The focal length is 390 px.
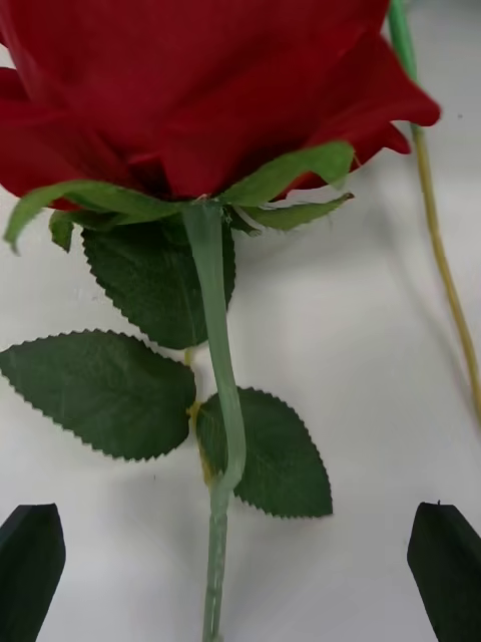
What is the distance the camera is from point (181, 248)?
11.1 centimetres

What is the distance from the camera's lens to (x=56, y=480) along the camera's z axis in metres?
0.134

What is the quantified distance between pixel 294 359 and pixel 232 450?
3.5cm

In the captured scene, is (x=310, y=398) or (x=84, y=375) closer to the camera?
(x=84, y=375)

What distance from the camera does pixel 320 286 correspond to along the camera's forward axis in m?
0.126

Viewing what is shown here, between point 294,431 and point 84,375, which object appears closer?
point 84,375

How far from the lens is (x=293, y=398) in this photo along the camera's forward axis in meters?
0.131

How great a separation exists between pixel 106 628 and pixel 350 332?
0.140 metres

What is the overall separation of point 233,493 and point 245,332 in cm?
5.3

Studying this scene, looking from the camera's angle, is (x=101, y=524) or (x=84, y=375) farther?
(x=101, y=524)

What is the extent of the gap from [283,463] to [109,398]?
0.202ft

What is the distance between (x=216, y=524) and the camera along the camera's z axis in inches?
5.20

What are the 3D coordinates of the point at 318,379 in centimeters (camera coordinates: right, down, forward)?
(2.7, 1.9, 13.1)

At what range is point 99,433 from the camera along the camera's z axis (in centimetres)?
10.4

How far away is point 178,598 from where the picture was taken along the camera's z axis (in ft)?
0.468

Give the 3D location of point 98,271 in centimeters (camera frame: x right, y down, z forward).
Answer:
(-3.8, -1.4, 10.7)

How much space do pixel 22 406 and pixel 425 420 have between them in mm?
136

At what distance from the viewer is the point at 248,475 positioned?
5.03 inches

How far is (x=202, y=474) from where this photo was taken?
135mm

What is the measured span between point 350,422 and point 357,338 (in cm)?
2.9

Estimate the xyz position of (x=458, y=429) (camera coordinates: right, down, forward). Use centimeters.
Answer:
(7.6, 3.8, 13.5)
